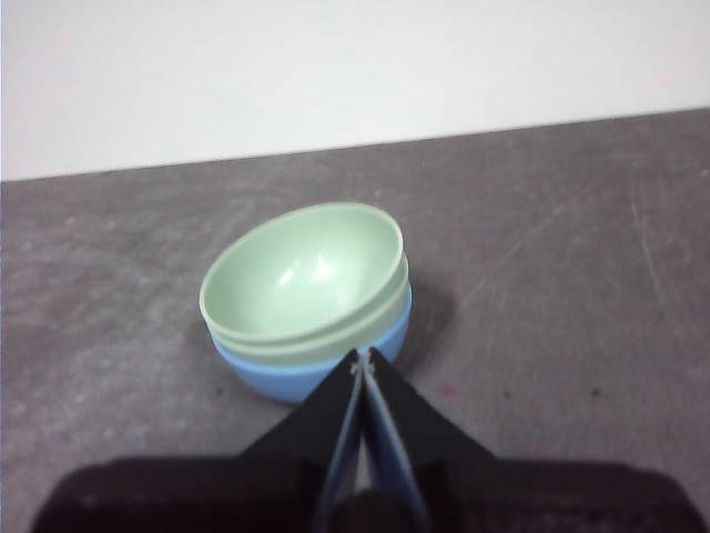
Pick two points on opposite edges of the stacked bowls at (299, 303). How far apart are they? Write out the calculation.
Real size: about 12.8 cm
Edges: (213, 342), (406, 256)
Apparent size = sqrt((406 - 213)^2 + (342 - 256)^2) = 211 px
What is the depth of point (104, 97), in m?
0.776
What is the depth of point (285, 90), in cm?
74.0
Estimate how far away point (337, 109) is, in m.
0.746
